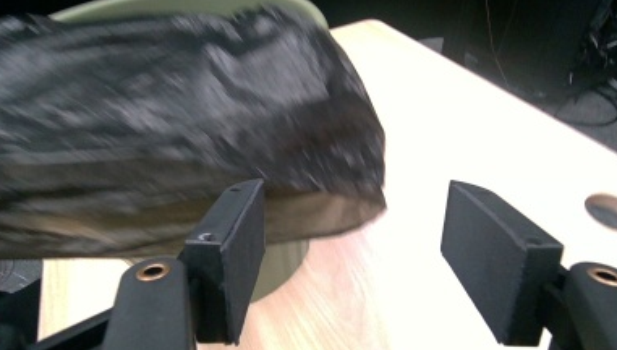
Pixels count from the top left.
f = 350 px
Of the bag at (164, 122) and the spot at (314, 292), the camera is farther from the spot at (314, 292).
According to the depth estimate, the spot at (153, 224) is 16 centimetres from the camera.
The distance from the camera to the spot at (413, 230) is 34 centimetres.
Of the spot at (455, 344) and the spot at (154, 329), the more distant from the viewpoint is the spot at (455, 344).
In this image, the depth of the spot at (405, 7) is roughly 146 centimetres.
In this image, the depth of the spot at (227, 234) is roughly 7 centimetres.
